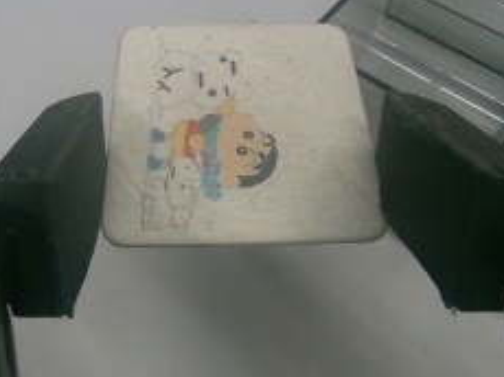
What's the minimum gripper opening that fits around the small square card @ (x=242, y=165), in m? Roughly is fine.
Approx. 0.05 meters

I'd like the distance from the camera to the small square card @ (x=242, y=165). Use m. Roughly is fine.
Approx. 0.09 meters

